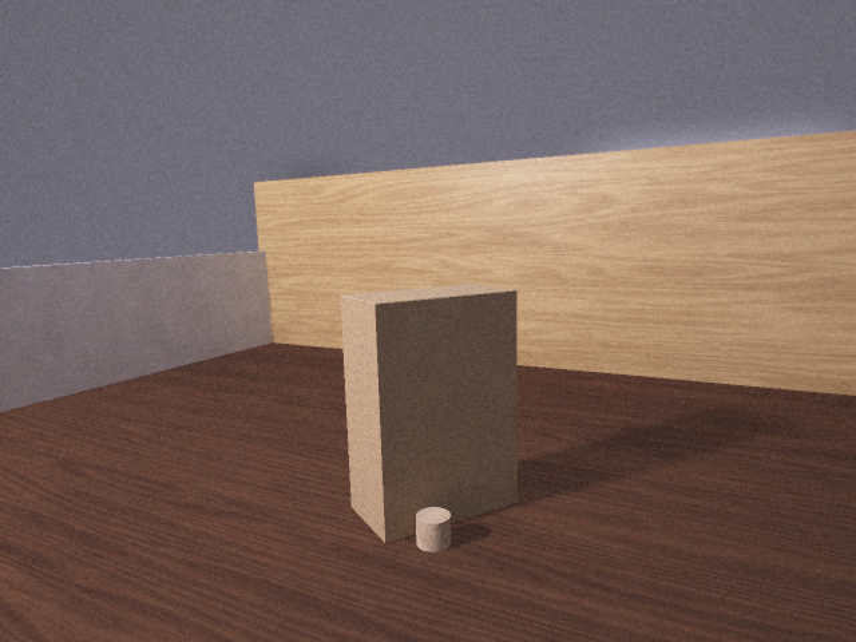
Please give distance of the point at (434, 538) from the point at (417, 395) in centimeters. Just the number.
11
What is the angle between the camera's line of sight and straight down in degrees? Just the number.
81
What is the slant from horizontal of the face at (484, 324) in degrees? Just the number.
90
